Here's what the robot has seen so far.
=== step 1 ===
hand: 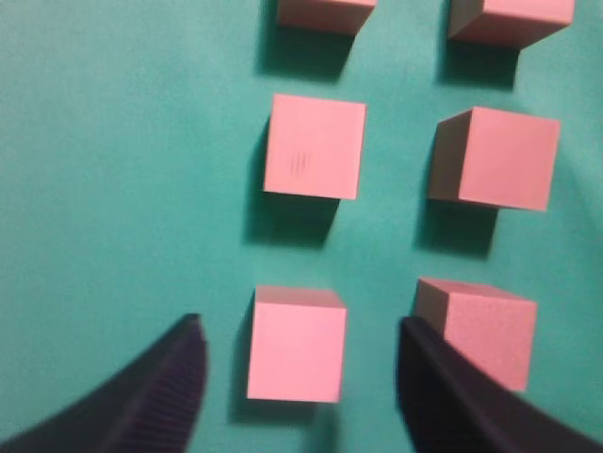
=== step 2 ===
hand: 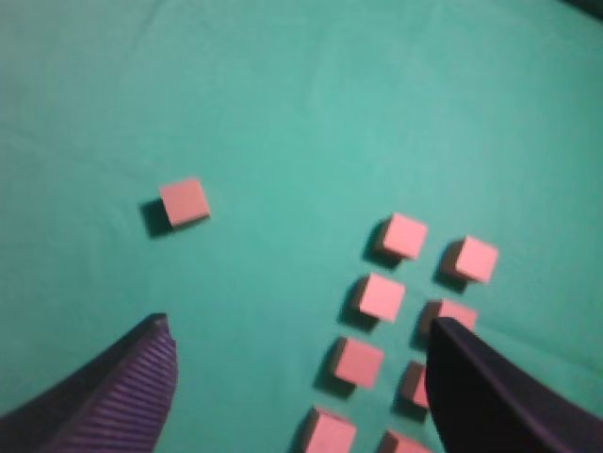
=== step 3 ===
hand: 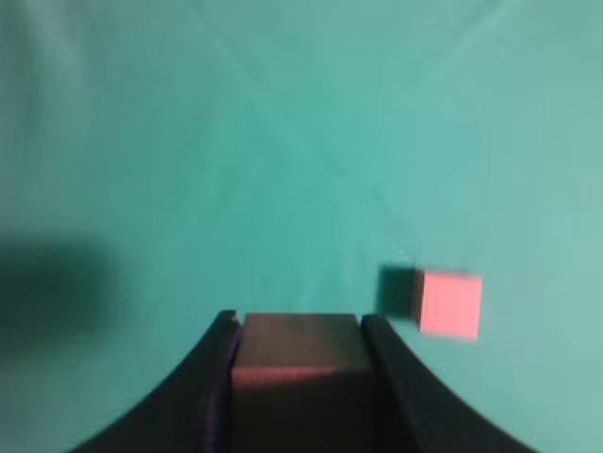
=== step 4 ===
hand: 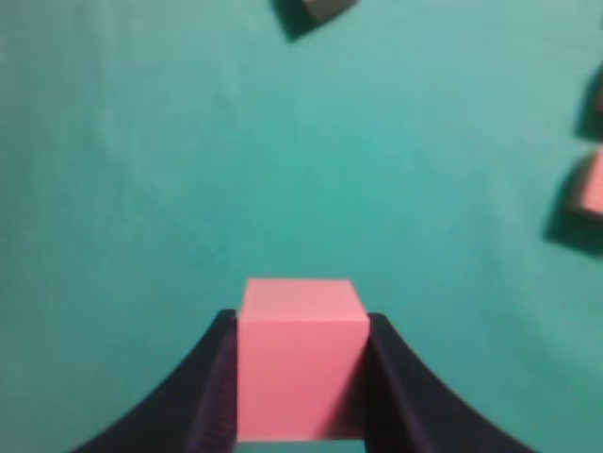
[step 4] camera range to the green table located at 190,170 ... 11.7 inches
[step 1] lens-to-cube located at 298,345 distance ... 5.7 inches
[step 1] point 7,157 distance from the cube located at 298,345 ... 4.7 inches
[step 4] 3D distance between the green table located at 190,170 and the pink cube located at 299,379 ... 8.5 inches
